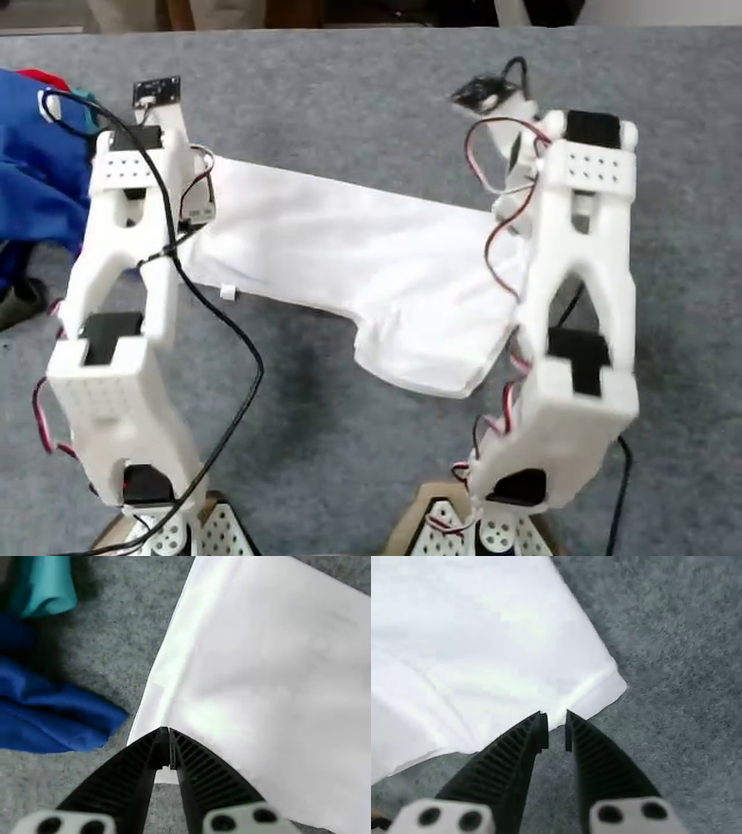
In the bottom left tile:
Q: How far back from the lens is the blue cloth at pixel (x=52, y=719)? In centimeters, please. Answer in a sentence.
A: In camera coordinates, the blue cloth at pixel (x=52, y=719) has a depth of 12.8 cm.
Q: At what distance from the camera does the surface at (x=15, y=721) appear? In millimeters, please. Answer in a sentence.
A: The range from the camera to the surface at (x=15, y=721) is 129 mm.
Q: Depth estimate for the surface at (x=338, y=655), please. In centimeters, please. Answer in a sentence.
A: The depth of the surface at (x=338, y=655) is 15.5 cm.
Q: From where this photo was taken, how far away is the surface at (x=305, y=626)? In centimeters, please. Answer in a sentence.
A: The camera sees the surface at (x=305, y=626) at a depth of 14.9 cm.
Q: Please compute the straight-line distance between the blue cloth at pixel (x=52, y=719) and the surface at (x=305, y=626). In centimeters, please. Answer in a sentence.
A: distance from the blue cloth at pixel (x=52, y=719) to the surface at (x=305, y=626) is roughly 14.3 cm
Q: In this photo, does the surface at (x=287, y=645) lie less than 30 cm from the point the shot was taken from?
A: Yes.
